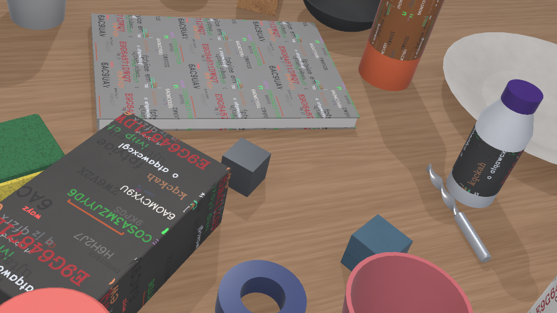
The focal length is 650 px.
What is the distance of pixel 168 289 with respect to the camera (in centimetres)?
46.2

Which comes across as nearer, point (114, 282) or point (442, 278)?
point (114, 282)

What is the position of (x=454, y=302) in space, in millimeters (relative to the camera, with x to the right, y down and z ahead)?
(112, 93, 415)

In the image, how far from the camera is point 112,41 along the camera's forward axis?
0.641 m

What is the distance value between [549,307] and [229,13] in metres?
0.492

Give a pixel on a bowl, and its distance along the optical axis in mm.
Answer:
[345, 12], 797 mm

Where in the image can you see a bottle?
(495, 145)

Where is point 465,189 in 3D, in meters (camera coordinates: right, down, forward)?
(0.166, 0.030, 0.579)

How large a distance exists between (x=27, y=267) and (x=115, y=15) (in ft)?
1.191

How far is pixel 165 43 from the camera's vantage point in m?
0.656

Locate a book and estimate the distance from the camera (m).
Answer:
(216,74), 0.634 m

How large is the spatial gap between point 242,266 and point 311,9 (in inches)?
14.85

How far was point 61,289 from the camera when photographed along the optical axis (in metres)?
0.313

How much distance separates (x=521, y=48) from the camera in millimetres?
789

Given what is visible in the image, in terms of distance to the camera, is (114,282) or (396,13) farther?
(396,13)

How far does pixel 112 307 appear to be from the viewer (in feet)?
1.311

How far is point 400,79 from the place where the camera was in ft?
2.258

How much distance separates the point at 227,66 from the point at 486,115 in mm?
254

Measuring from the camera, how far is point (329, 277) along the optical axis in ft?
1.630
